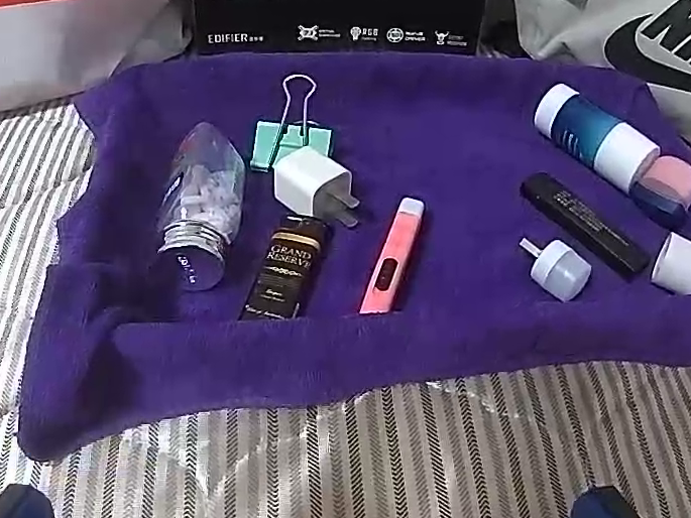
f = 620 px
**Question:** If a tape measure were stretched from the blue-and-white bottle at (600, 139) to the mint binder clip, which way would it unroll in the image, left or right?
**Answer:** Left

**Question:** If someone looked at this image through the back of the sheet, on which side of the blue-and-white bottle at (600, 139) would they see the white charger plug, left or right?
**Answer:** Right

